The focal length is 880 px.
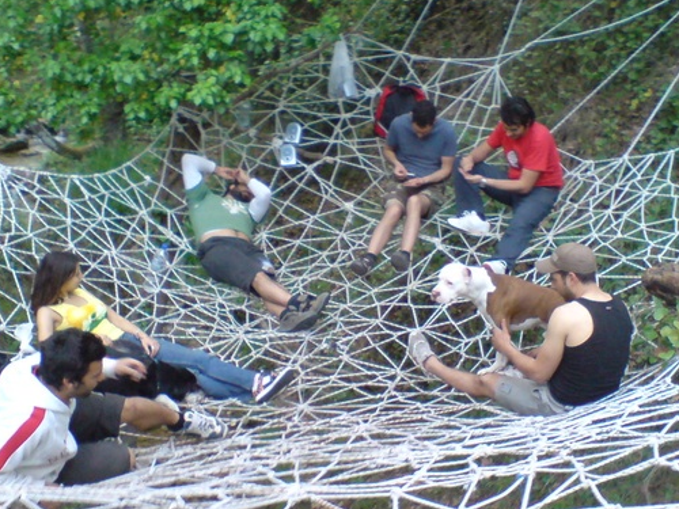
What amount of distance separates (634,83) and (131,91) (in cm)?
273

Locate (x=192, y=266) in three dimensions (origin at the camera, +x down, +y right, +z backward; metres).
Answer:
(0.06, -0.72, -4.32)

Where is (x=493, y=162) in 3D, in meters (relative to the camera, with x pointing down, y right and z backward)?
(-0.52, 0.88, -4.96)

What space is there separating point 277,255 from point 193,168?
24.8 inches

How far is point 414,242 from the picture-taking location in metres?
4.07

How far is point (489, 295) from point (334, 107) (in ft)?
7.91

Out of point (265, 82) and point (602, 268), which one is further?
point (265, 82)

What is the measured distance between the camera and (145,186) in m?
4.99

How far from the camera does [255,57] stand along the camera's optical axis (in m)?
5.17

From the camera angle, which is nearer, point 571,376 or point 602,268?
point 571,376

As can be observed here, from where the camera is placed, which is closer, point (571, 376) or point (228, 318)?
point (571, 376)

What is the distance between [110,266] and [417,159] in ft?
4.95

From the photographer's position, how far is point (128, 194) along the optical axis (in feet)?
15.4

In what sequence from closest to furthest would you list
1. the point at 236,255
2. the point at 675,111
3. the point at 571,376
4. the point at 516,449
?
the point at 516,449
the point at 571,376
the point at 236,255
the point at 675,111

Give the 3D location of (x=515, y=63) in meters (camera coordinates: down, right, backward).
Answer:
(-1.21, 1.11, -5.49)

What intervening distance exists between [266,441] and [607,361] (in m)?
1.13

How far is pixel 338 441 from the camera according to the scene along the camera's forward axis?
298 centimetres

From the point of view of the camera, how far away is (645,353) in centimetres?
303

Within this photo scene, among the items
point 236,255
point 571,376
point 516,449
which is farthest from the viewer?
point 236,255

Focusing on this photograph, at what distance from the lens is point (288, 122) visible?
5.05 meters

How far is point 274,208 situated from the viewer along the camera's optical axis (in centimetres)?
491

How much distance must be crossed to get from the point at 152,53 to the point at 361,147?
4.27 feet

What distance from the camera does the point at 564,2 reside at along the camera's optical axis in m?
5.38
